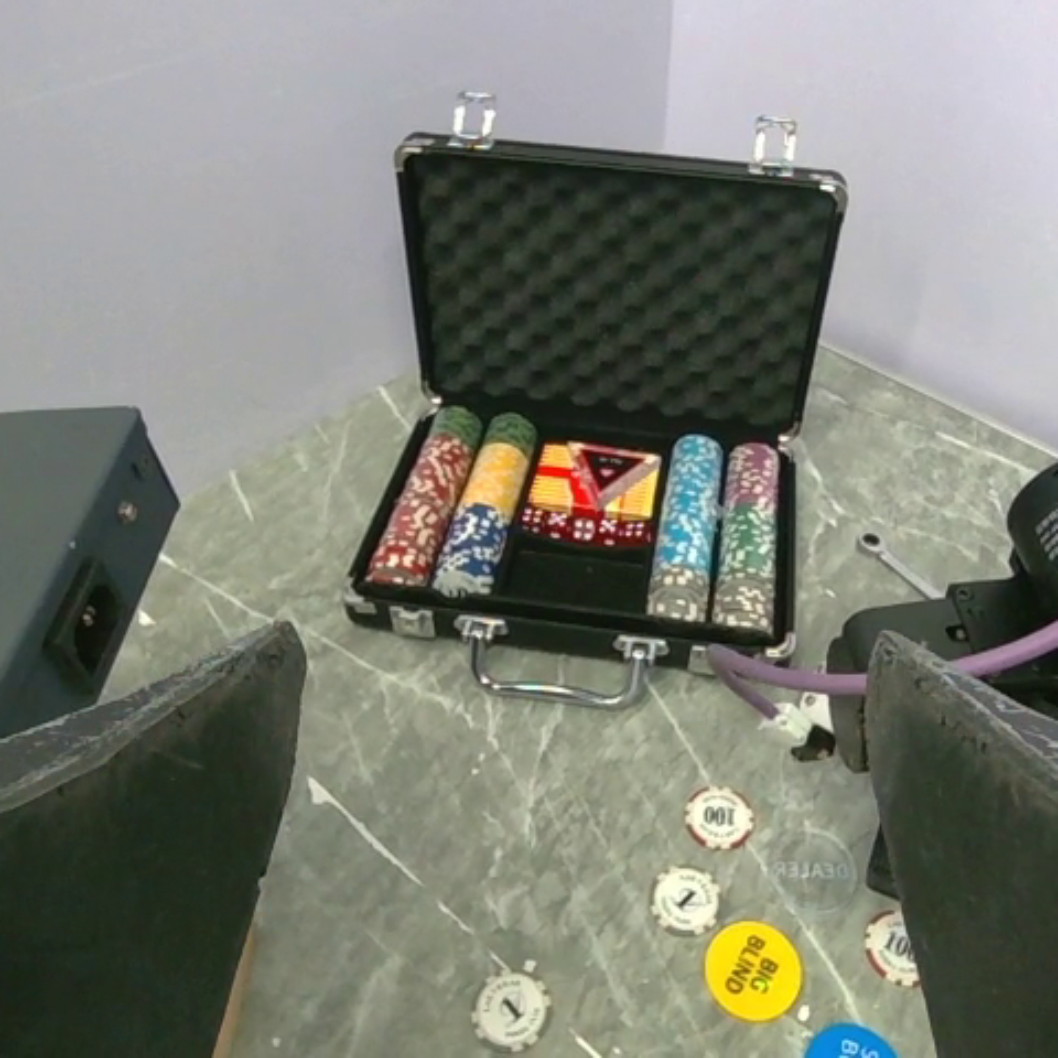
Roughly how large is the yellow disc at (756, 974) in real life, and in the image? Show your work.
Actual size: about 4.8 cm
Edges: (717, 935), (787, 1005)
Size in the image = sqrt((787 - 717)^2 + (1005 - 935)^2) = 99 px
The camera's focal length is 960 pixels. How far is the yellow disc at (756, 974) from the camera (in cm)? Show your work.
Distance from the camera = focal length * actual size / size in the image = 960 * 4.8 / 99 = 46.5 cm
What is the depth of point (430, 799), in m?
0.56
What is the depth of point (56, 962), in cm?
8.4
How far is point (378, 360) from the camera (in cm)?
82.7
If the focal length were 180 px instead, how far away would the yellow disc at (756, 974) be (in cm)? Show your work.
Distance from the camera = focal length * actual size / size in the image = 180 * 4.8 / 99 = 8.7 cm
